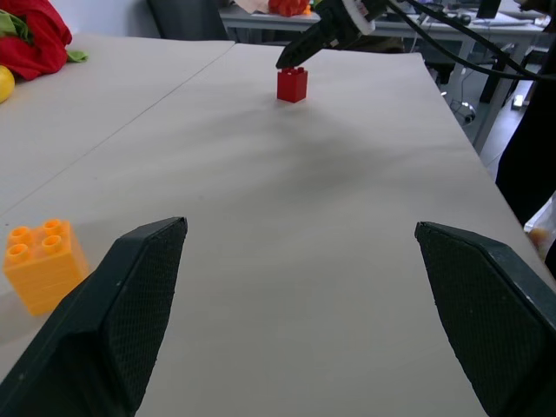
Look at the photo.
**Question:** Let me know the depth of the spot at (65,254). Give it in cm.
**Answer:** 18.2 centimeters.

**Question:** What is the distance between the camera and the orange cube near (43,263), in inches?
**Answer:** 7.1 inches.

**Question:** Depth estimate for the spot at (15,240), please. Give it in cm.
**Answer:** 18.7 centimeters.

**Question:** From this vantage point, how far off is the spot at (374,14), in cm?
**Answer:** 36.0 centimeters.

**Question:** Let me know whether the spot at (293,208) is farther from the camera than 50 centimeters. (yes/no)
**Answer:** No.

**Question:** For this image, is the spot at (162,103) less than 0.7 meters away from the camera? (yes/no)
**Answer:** Yes.

